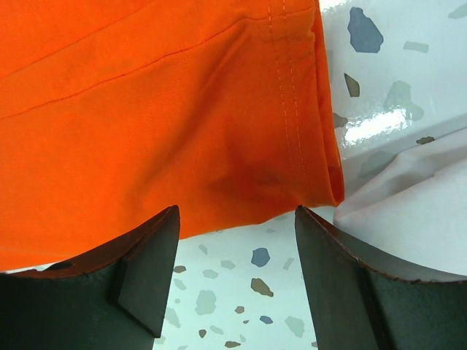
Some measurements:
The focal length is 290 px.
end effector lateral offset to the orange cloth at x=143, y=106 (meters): 0.049 left
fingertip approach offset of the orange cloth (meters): 0.043
